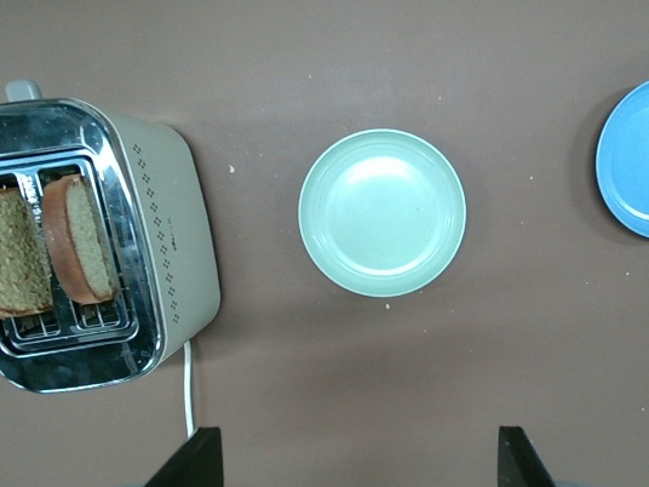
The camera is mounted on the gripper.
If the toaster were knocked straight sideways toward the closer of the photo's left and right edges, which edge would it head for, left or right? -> left
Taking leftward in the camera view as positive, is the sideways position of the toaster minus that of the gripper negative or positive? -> positive
